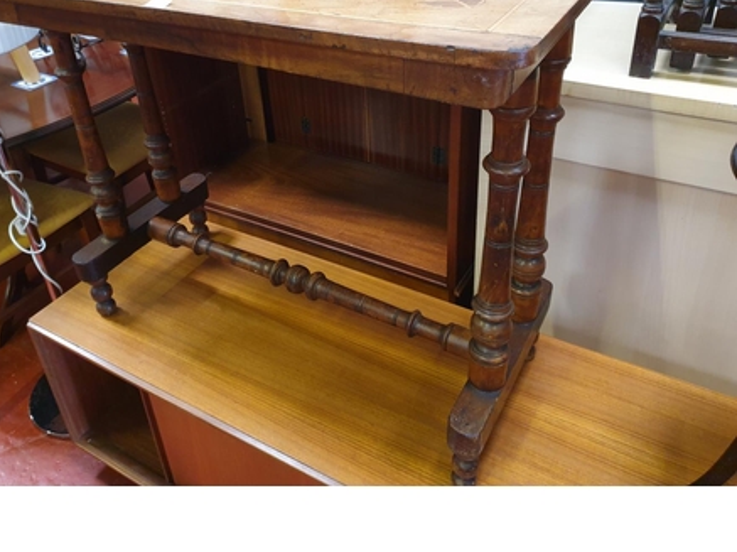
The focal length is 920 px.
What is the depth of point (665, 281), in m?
1.509
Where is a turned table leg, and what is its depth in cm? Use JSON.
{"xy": [491, 287], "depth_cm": 122.8}
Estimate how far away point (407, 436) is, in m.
1.374
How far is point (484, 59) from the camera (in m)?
1.023
